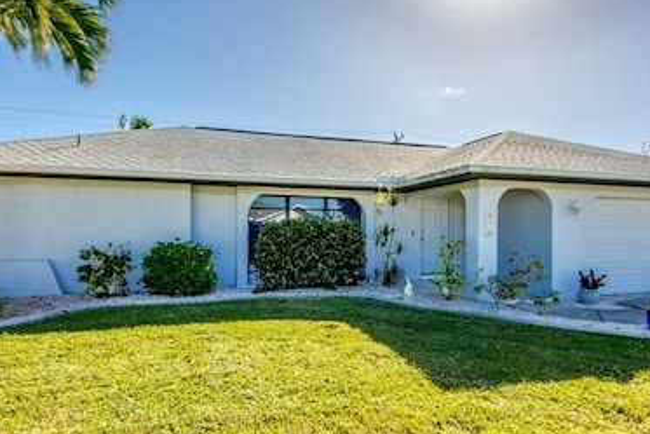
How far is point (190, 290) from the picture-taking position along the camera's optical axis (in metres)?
10.8

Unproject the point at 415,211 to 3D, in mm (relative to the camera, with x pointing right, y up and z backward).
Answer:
(2954, 151, -13849)

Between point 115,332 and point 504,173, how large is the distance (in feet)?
26.8

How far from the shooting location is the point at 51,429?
4100mm

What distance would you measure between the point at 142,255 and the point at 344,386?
839 centimetres

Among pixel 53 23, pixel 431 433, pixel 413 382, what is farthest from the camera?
pixel 53 23

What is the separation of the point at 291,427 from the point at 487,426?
185 centimetres

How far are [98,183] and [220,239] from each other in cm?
334

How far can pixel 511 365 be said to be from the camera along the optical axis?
5.70m

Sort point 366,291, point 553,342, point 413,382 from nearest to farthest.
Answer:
point 413,382 → point 553,342 → point 366,291

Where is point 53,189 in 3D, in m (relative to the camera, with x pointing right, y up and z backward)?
(-6.70, 0.68, -11.21)

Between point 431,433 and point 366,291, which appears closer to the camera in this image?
point 431,433

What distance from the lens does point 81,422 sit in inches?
166

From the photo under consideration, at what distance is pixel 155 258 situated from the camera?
10831 mm

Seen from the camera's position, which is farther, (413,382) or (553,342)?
(553,342)

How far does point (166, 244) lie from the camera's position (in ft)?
36.1

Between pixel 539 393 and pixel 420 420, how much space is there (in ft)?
5.39

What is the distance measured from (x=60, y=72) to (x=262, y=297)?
6.26m

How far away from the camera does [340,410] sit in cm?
440

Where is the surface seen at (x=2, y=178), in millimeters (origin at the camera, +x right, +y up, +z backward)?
(-7702, 904, -10924)

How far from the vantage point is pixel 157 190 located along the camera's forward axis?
466 inches

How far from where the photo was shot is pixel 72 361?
593 cm

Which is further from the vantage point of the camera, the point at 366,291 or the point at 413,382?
the point at 366,291
